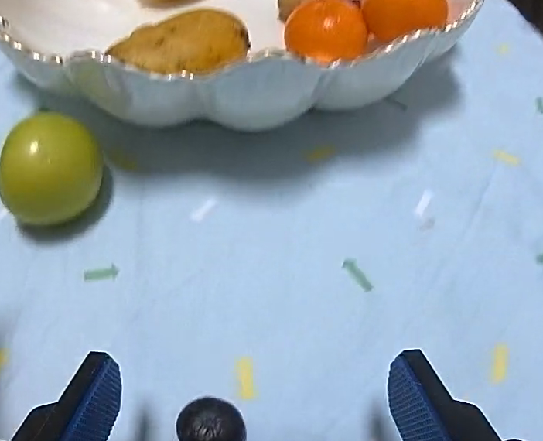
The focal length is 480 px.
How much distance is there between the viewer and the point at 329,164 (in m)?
0.221

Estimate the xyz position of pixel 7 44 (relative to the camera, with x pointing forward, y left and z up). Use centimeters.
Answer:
(17.1, 11.1, 7.6)

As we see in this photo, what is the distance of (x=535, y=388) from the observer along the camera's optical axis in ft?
0.505

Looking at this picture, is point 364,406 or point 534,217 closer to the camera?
point 364,406

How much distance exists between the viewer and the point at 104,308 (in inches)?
6.81

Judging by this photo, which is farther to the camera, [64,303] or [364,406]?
[64,303]

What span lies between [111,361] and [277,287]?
0.272 ft

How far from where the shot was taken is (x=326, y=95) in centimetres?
19.4

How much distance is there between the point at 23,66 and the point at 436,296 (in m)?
0.203

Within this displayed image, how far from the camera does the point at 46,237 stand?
191 mm

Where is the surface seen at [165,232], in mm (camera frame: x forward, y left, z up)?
(196, 44, -5)

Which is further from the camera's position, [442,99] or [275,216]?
[442,99]

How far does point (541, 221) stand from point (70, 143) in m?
0.210

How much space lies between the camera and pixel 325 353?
165 mm

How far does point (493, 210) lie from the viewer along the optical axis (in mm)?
205

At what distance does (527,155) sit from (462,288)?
0.097m

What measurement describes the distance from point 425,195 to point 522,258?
0.053 meters

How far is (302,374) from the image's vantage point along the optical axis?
0.160 m

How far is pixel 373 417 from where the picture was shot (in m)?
0.150

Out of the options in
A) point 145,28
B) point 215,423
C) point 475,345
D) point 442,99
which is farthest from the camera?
point 442,99

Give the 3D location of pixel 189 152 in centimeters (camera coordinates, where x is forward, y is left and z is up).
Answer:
(22.4, 3.9, 3.2)

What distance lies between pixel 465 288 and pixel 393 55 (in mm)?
96

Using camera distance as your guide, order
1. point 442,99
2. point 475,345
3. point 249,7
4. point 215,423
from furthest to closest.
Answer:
point 249,7, point 442,99, point 475,345, point 215,423
